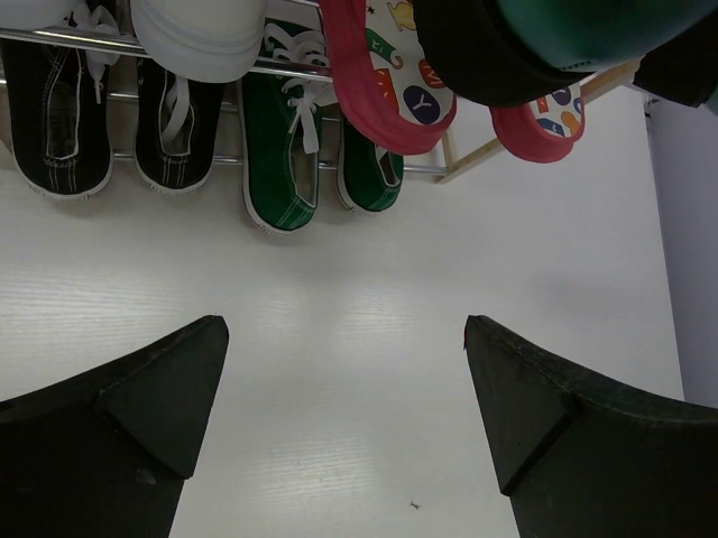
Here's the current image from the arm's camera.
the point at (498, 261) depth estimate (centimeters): 59.1
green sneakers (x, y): (281, 157)
